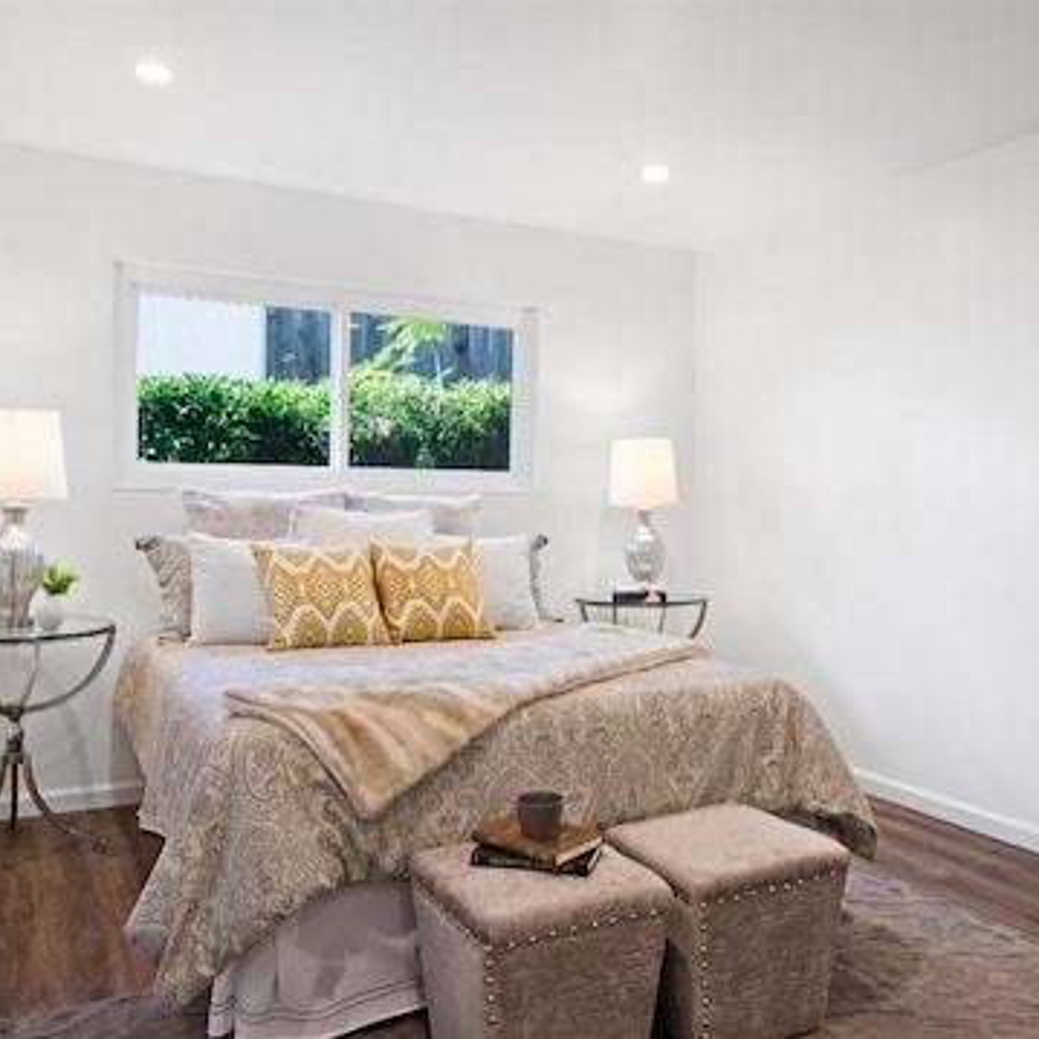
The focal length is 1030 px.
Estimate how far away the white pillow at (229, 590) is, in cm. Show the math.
Opposite edges: (227, 538), (227, 645)
Real size: about 35.2 cm
Apparent size = 645 - 538 = 107 px
Depth = focal length * real size / apparent size = 1030 * 35.2 / 107 = 338.8 cm
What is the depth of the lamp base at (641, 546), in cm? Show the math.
Opposite edges: (650, 511), (641, 590)
Real size: about 36.2 cm
Apparent size = sqrt((650 - 641)^2 + (590 - 511)^2) = 80 px
Depth = focal length * real size / apparent size = 1030 * 36.2 / 80 = 466.1 cm
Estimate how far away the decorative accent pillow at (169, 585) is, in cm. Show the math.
Opposite edges: (156, 533), (183, 641)
Real size: about 38.8 cm
Apparent size = sqrt((183 - 156)^2 + (641 - 533)^2) = 111 px
Depth = focal length * real size / apparent size = 1030 * 38.8 / 111 = 360.0 cm
